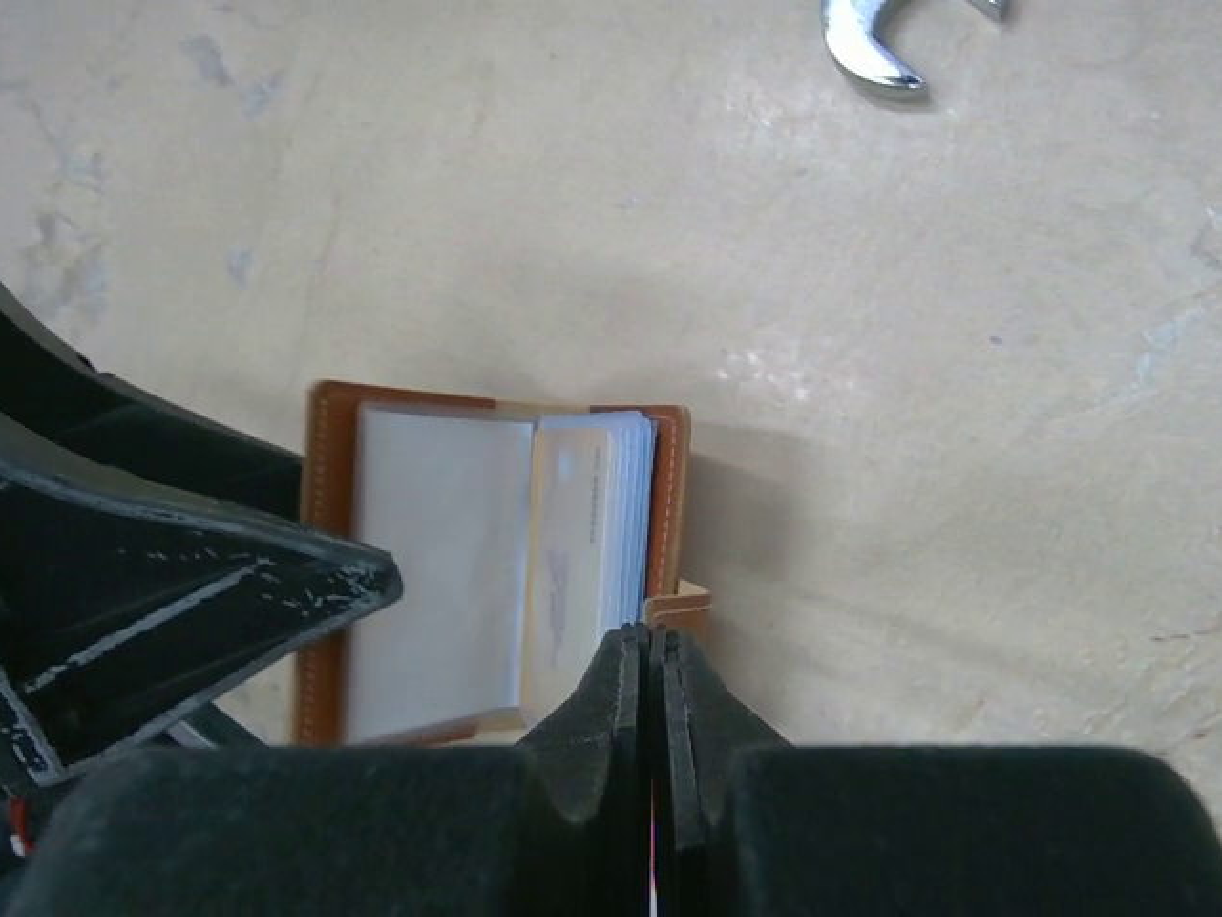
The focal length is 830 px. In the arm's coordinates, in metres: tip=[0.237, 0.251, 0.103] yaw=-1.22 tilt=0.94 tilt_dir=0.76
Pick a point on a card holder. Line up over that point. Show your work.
Card holder: at (676, 606)
Spot straight below the gripper: (818, 572)
Error right in the picture ≈ -0.027 m
Error up in the picture ≈ -0.007 m
Picture right, in the arm's axes = (cos(yaw), sin(yaw)) = (cos(-1.22), sin(-1.22)) = (0.344, -0.939)
Picture up, in the arm's axes = (-sin(yaw), cos(yaw)) = (0.939, 0.344)
Move = error right × picture right + error up × picture up = -0.027 × (0.344, -0.939) + (-0.007) × (0.939, 0.344) = (-0.016, 0.023) m
Goal = tip + move = (0.237, 0.251) + (-0.016, 0.023) = (0.221, 0.274) m
Length of the move = √((-0.016)² + 0.023²) = 0.028 m
Lined up already (within 0.02 m)? 0.028 ≥ 0.02, so no
